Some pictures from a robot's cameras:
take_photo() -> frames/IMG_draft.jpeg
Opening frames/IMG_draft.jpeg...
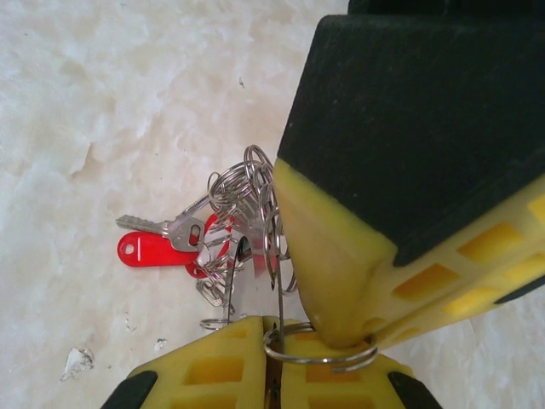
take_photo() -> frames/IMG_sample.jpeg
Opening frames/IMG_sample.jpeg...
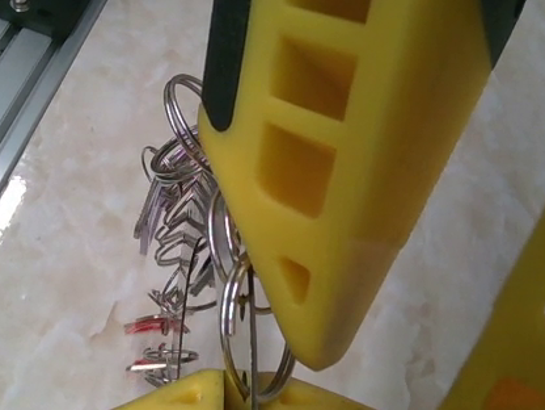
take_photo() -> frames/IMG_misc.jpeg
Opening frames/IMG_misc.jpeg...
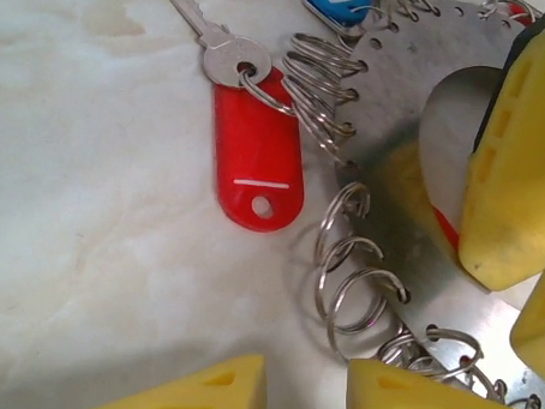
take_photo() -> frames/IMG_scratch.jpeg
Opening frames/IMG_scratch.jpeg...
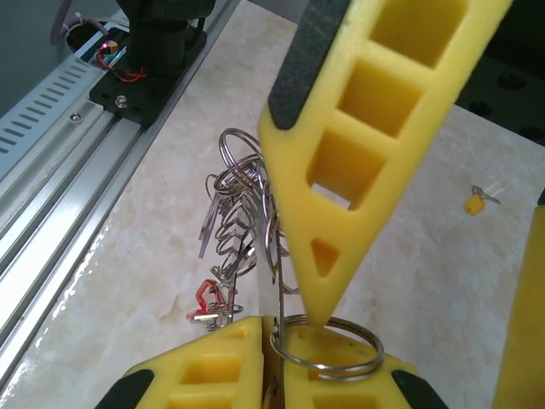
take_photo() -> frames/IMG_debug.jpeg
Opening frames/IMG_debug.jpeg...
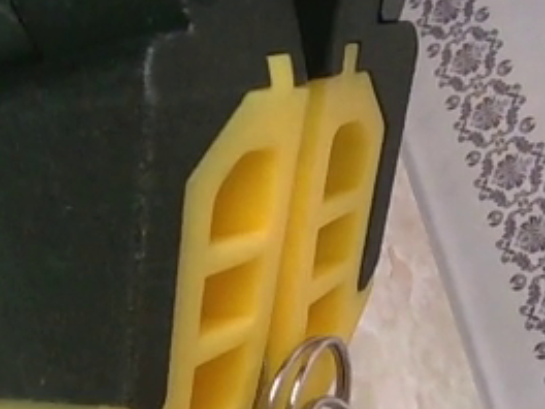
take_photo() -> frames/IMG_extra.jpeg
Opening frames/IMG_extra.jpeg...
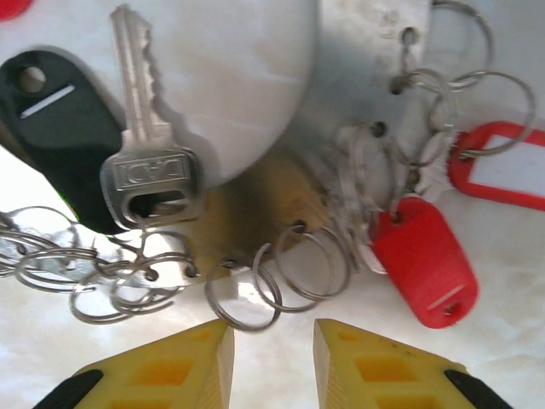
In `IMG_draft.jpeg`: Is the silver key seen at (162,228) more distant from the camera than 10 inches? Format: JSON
{"value": false}
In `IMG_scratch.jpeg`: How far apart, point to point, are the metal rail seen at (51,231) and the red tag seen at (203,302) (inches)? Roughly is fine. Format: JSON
{"value_in": 6}
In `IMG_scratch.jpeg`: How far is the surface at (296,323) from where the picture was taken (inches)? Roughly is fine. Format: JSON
{"value_in": 3}
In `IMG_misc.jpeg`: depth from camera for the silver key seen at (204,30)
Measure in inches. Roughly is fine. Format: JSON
{"value_in": 5}
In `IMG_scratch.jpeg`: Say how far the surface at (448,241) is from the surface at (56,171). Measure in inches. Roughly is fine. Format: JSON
{"value_in": 18}
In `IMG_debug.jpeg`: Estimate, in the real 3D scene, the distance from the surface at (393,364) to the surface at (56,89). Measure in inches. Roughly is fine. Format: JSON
{"value_in": 19}
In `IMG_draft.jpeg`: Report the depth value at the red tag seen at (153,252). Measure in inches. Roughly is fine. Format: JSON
{"value_in": 8}
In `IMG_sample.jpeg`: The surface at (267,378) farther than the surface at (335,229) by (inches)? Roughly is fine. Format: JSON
{"value_in": 1}
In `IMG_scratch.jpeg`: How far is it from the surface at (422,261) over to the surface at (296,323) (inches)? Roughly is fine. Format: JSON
{"value_in": 14}
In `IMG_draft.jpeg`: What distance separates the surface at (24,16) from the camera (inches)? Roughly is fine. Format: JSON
{"value_in": 8}
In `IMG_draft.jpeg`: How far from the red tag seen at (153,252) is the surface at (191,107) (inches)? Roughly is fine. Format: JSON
{"value_in": 4}
